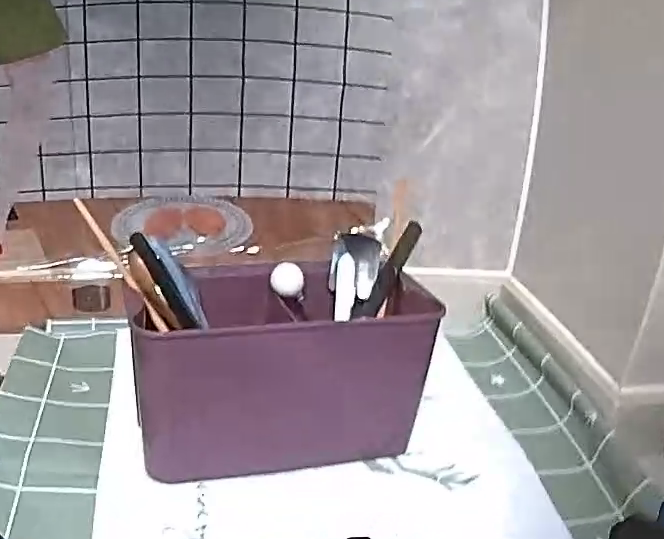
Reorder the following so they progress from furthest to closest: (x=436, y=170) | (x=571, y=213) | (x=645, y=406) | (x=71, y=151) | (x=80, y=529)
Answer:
(x=436, y=170), (x=571, y=213), (x=71, y=151), (x=645, y=406), (x=80, y=529)

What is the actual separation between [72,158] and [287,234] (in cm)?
19.2

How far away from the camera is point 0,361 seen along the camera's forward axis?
0.446m

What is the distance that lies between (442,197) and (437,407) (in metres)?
0.191

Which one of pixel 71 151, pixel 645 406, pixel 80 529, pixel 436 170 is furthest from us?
pixel 436 170

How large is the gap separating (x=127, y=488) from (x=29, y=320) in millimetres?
227

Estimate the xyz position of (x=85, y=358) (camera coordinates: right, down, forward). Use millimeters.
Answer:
(-200, 71, 468)

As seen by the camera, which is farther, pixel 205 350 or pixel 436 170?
pixel 436 170

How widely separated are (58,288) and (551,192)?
17.38 inches

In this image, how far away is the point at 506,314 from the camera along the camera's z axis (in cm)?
55.6

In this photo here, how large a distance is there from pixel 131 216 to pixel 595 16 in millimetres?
425

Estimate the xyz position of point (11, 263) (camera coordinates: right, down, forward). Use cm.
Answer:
(-27.3, -1.2, 48.0)

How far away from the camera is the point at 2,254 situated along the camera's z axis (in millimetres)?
475

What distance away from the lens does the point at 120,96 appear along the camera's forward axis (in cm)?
45.4

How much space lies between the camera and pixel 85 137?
0.459 m

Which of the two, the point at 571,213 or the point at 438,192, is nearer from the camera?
the point at 571,213

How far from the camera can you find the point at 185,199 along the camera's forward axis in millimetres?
500

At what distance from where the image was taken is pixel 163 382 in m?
0.321

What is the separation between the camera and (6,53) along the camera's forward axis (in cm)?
41.5

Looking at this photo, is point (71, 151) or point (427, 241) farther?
point (427, 241)

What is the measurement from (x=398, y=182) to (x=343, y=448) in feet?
0.821

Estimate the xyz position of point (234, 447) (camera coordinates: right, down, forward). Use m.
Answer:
(-0.057, 0.106, 0.353)

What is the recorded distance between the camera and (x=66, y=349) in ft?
1.552
